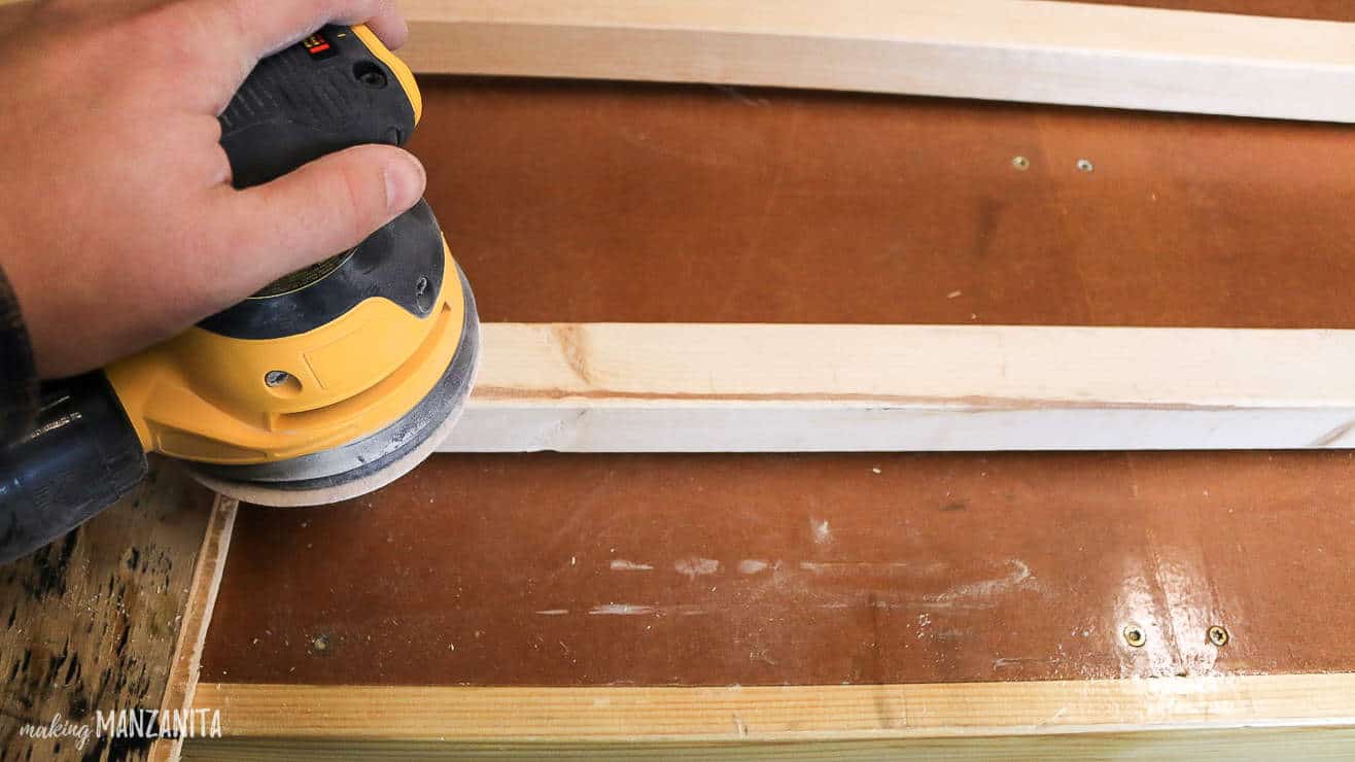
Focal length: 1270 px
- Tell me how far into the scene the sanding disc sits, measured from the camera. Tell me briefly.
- Approximately 18.7 in.
